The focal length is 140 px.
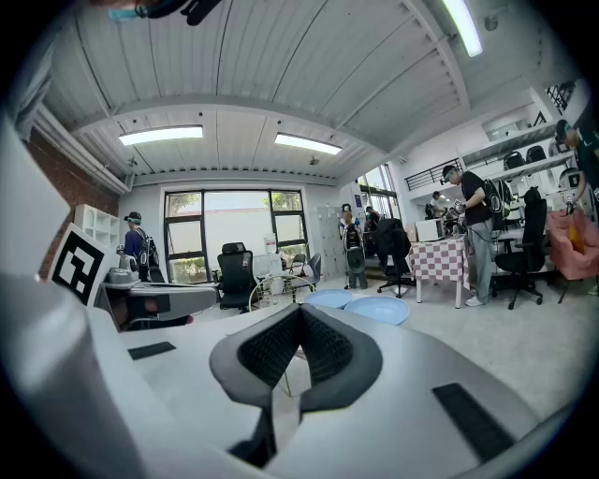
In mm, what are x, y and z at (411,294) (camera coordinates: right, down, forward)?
(1604, 859, 1696)

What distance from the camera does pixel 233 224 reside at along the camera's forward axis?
3.317 m

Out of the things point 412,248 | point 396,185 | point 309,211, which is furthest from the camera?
point 396,185

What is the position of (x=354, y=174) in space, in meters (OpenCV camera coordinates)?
(1.483, -1.726, 3.706)

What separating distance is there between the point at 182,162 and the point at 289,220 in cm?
293.7

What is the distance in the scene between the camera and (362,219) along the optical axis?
4824 mm

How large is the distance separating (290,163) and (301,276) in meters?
2.561

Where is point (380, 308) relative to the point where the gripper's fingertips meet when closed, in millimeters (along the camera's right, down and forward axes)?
(338, 253, 410)

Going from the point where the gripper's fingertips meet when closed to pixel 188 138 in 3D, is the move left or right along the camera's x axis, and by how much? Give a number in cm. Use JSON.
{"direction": "left", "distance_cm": 182.7}

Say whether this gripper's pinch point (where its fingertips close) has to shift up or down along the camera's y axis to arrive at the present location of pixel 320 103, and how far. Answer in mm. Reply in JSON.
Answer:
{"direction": "up", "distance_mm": 1949}

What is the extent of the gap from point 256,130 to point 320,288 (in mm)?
3176

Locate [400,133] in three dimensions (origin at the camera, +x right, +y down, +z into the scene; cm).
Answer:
(200.9, -209.1, 218.8)

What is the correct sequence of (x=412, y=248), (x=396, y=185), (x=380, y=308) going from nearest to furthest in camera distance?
(x=380, y=308), (x=412, y=248), (x=396, y=185)

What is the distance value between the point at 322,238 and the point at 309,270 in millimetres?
919

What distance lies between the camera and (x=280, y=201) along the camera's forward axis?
3.929 m

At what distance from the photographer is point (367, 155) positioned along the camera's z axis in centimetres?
309.4

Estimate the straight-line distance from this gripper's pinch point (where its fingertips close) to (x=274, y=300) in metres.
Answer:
2.701

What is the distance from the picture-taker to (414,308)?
134.8cm

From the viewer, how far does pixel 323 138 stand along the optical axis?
240.3 cm

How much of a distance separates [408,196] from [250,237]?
785.8cm

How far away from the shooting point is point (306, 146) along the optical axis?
206.4 cm

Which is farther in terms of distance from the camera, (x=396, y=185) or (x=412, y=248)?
(x=396, y=185)

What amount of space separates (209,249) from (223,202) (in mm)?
1194

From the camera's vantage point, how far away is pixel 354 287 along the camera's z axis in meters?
2.588

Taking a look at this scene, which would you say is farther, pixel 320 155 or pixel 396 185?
pixel 396 185

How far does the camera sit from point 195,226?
9.686 ft

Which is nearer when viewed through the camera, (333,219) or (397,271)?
(397,271)
